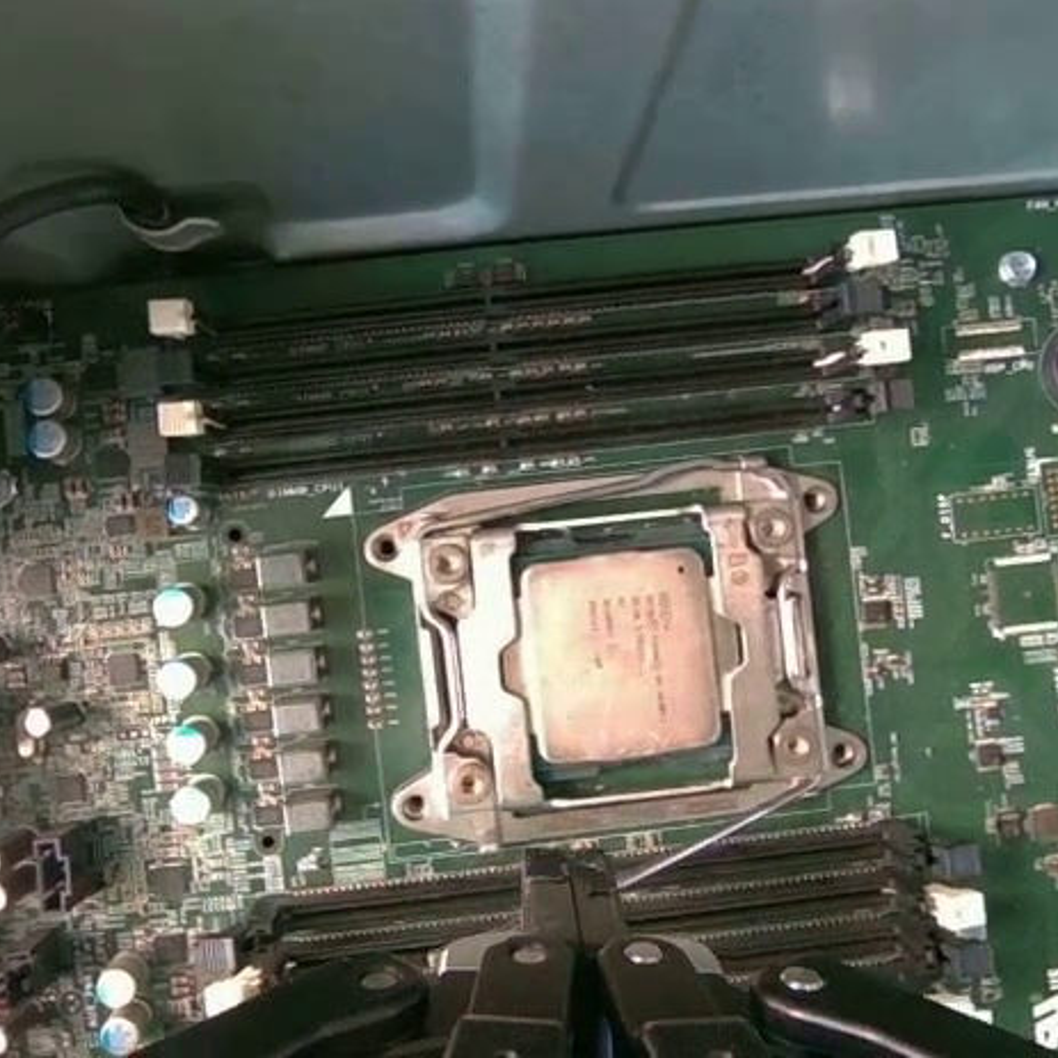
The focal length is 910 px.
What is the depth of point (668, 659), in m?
0.189
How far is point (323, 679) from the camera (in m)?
0.194
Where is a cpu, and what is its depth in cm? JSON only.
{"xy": [620, 663], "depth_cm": 18.8}
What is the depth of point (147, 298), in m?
0.196
